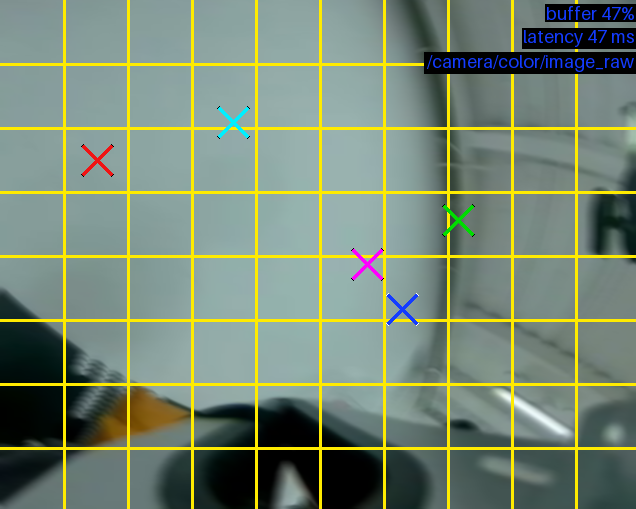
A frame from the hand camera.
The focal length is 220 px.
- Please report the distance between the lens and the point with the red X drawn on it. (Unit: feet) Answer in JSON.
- {"result_ft": 1.3}
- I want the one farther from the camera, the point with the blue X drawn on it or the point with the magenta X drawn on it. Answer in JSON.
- {"result": "point with the blue X drawn on it"}
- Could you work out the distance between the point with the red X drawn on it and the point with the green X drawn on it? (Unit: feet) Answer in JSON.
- {"result_ft": 8.1}
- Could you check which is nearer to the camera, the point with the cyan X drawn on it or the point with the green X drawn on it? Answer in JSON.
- {"result": "point with the cyan X drawn on it"}
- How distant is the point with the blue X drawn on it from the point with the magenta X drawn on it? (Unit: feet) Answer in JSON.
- {"result_ft": 2.6}
